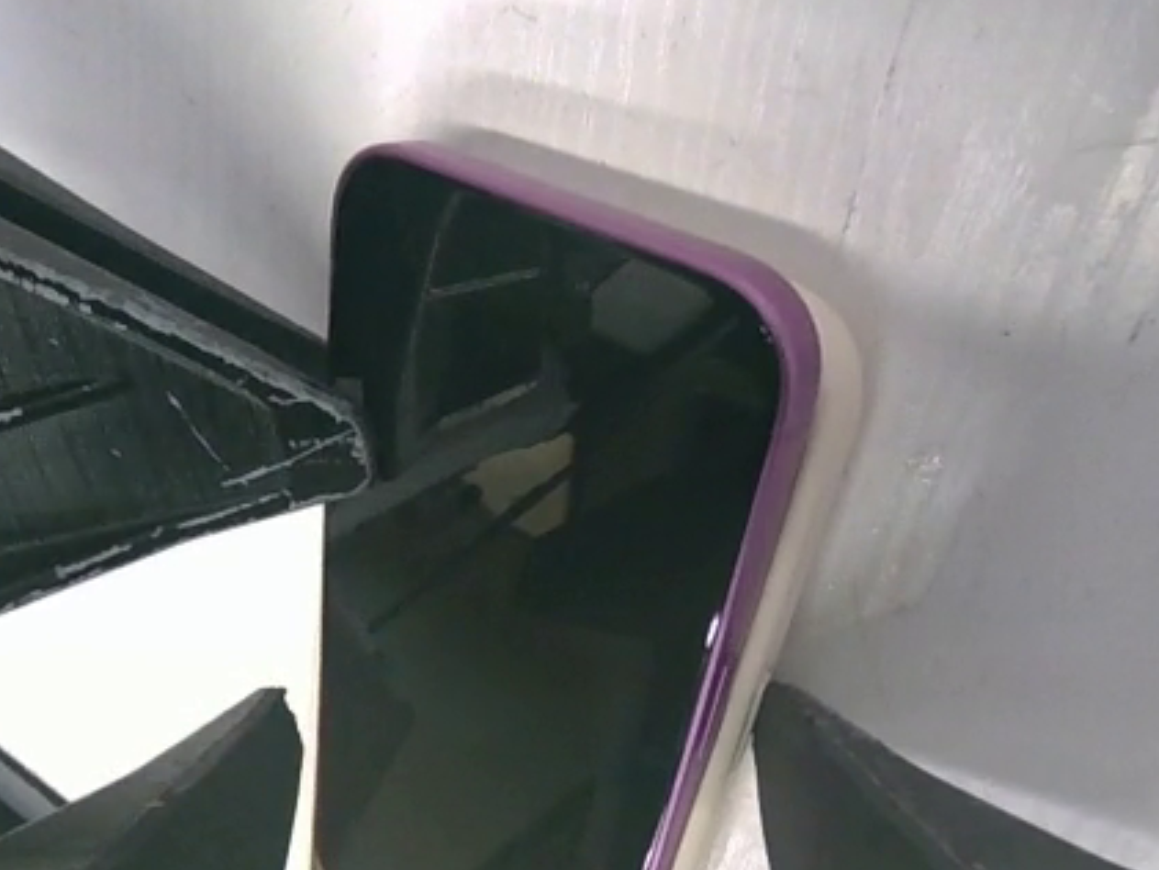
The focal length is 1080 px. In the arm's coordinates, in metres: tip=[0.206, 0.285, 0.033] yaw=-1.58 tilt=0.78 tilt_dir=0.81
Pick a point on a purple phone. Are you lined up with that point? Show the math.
Purple phone: pixel (607, 400)
Spot straight below the gripper: (547, 694)
Gap right in the picture ≈ 0.011 m
Gap up in the picture ≈ 0.044 m
Picture right, in the arm's axes = (cos(yaw), sin(yaw)) = (cos(-1.58), sin(-1.58)) = (-0.009, -1.000)
Picture up, in the arm's axes = (-sin(yaw), cos(yaw)) = (1.000, -0.009)
Move = gap right × picture right + gap up × picture up = 0.011 × (-0.009, -1.000) + 0.044 × (1.000, -0.009) = (0.044, -0.011) m
Goal = tip + move = (0.206, 0.285) + (0.044, -0.011) = (0.250, 0.274) m
Length of the move = √(0.044² + (-0.011)²) = 0.045 m
Lined up (within 0.02 m)? 0.045 ≥ 0.02, so no
